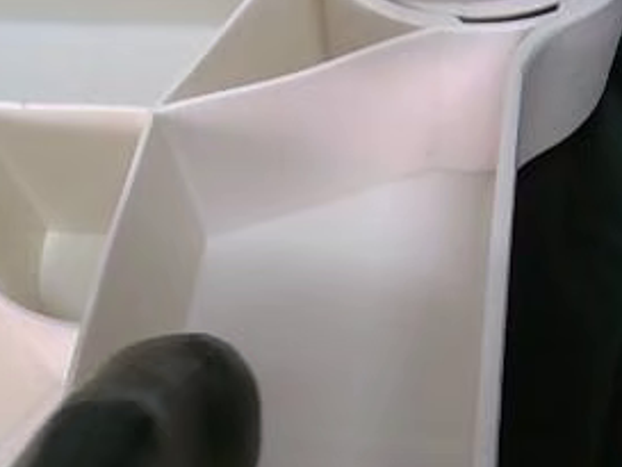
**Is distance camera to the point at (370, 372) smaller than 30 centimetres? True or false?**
True.

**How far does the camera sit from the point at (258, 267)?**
16.5 centimetres.

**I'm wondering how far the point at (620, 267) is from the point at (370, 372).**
5.1 centimetres.

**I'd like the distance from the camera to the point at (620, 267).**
16.2 centimetres.

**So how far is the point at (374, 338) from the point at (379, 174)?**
3.1 centimetres.

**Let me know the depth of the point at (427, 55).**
15.6 centimetres.

